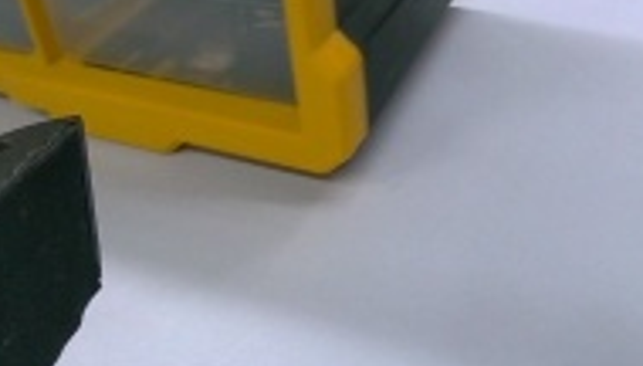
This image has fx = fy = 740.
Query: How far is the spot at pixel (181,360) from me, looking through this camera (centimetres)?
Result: 21 cm
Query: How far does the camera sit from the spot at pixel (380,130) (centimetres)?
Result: 28 cm
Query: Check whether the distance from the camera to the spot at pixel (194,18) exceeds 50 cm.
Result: no
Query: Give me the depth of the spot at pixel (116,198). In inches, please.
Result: 10 in
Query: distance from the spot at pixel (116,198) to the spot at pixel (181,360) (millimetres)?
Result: 78 mm
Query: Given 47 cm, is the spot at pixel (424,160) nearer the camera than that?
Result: yes
